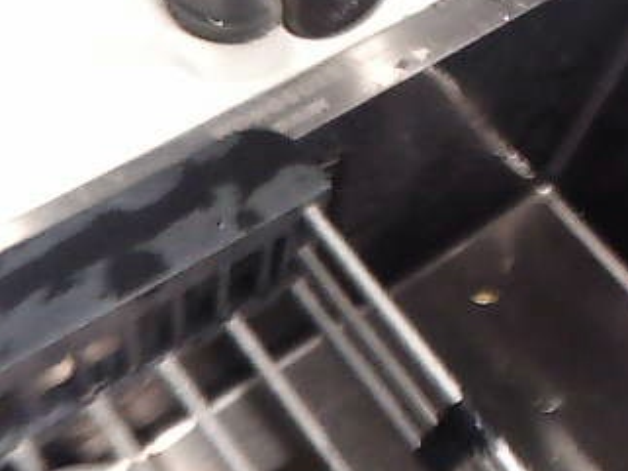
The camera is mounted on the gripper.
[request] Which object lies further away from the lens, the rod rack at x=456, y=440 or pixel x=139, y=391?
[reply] pixel x=139, y=391
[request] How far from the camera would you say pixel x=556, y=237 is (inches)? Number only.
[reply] 22.1
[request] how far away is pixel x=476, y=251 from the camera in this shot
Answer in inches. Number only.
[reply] 21.7
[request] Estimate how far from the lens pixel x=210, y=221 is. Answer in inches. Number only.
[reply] 12.0
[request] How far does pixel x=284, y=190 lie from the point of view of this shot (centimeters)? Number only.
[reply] 31.5
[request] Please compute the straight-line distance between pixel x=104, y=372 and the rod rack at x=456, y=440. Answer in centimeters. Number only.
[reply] 13.2
